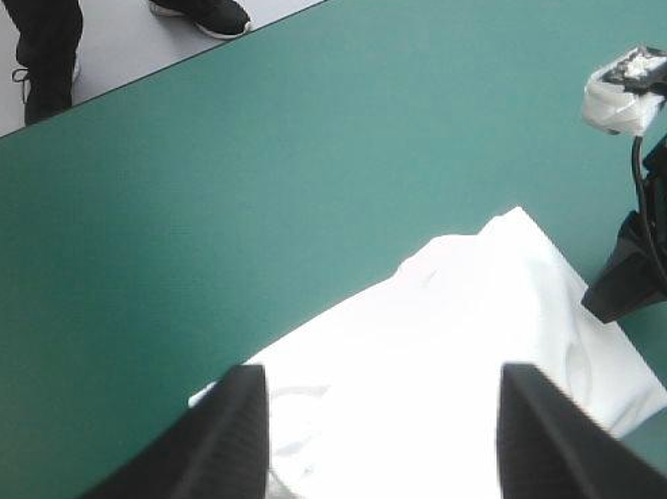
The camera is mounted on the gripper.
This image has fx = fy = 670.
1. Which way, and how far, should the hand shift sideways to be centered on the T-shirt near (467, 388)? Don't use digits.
Right: two inches
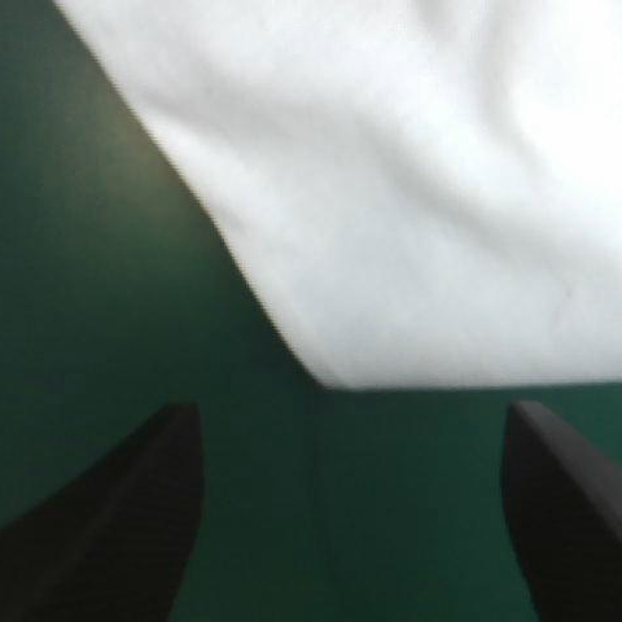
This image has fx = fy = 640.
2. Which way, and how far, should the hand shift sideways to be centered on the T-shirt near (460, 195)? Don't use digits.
Right: one inch
